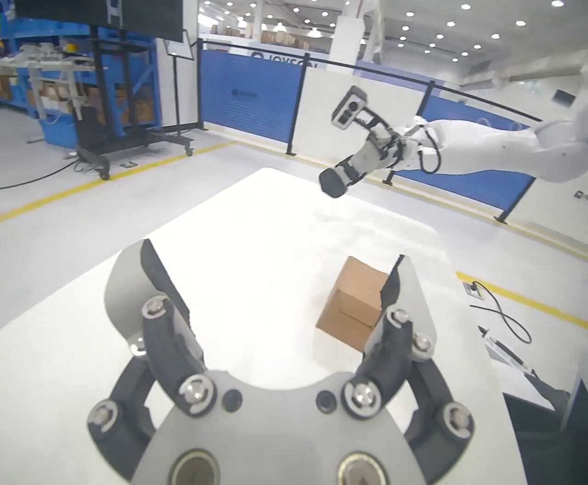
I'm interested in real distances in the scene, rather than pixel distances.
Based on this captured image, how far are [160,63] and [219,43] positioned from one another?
35.90 inches

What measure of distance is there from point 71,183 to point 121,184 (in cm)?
35.7

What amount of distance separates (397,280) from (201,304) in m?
0.259

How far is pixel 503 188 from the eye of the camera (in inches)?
98.64

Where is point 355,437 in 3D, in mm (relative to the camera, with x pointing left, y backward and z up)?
(-18, -50, -46)

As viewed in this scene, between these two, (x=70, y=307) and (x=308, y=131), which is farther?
(x=308, y=131)

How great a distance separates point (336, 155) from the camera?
3.002m

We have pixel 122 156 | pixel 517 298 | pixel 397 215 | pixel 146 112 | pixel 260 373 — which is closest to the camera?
pixel 260 373

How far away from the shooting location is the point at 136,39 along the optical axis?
1.821 meters

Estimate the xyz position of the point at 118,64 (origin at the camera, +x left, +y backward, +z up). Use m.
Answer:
(1.481, -1.843, 1.662)

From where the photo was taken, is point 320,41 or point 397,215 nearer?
point 397,215

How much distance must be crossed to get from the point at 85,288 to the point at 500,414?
22.19 inches

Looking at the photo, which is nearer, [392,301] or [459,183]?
[392,301]

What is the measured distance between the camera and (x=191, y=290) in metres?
0.307

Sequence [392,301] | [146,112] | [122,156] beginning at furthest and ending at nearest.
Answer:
[146,112] > [122,156] > [392,301]

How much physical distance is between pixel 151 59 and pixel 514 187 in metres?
4.452

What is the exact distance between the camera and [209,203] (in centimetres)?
50.3

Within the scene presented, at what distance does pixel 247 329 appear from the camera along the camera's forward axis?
27.9 centimetres

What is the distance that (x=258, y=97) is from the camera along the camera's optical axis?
293.2 cm

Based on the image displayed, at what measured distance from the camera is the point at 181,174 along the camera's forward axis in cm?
205.8

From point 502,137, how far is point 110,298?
0.574 meters

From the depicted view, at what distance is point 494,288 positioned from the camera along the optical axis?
150.2cm

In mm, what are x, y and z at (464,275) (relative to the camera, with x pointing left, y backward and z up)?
(-1363, -1576, -214)
